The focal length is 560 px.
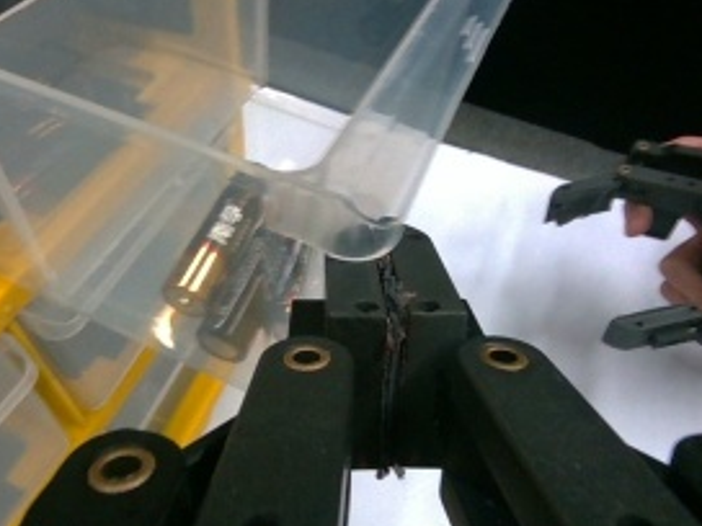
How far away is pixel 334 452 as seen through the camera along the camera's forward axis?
5.9 cm

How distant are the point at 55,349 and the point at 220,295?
11.3 centimetres

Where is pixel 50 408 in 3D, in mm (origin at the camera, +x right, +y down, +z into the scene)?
(-110, 53, 199)

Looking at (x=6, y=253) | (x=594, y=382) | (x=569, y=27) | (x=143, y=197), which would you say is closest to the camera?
(x=143, y=197)

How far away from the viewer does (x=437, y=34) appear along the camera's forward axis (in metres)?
0.105

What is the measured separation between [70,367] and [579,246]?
0.403 meters

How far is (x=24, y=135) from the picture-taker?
92mm

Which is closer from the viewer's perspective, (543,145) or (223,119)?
(223,119)

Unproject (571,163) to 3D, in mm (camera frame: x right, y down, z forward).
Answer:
(524, -237, 1358)

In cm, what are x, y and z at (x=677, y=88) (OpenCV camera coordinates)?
(69.8, -37.4, 122.5)

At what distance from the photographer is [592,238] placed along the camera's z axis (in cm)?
48.0

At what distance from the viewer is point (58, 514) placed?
0.168 feet

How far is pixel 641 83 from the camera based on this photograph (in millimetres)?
1245

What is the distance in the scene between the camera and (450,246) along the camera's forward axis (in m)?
0.458

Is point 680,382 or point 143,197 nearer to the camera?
point 143,197

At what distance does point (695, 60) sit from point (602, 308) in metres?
1.004

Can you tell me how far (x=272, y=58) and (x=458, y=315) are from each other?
6.24 inches

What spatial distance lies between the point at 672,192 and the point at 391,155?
0.286 m

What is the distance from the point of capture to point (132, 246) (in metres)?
0.108

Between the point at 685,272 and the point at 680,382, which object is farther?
the point at 680,382

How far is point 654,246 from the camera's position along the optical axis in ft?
1.584

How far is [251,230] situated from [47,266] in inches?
2.80

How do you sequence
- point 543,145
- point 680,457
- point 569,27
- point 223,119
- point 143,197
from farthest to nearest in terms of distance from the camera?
point 543,145
point 569,27
point 223,119
point 143,197
point 680,457
